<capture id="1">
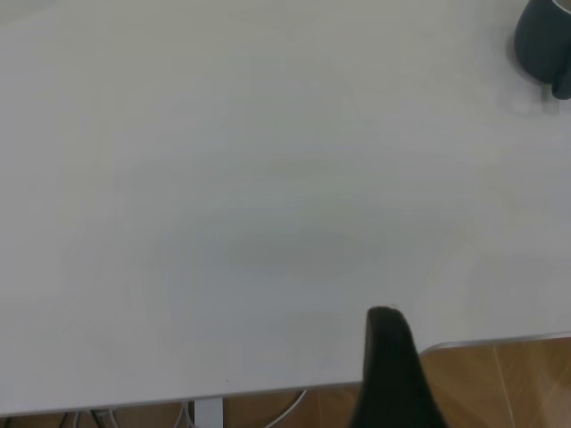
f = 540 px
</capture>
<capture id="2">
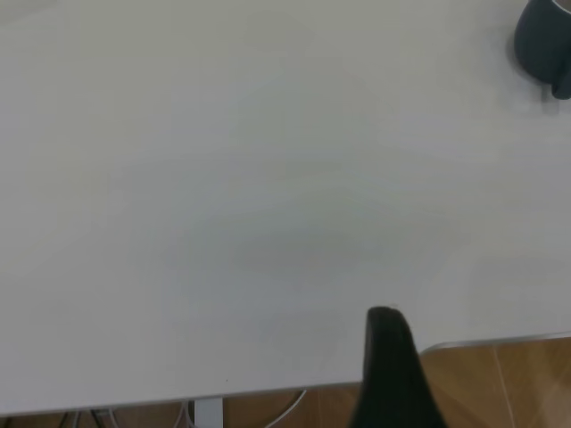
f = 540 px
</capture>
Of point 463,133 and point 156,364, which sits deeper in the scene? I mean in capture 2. point 463,133
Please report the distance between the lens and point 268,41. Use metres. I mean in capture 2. 0.583
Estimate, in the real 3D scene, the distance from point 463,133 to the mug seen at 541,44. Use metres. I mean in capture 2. 0.112
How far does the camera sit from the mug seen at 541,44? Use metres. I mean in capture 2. 0.526
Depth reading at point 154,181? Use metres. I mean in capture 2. 0.512
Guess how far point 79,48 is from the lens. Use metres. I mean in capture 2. 0.586
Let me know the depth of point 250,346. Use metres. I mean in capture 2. 0.441
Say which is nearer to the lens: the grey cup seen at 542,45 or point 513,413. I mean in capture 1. grey cup seen at 542,45
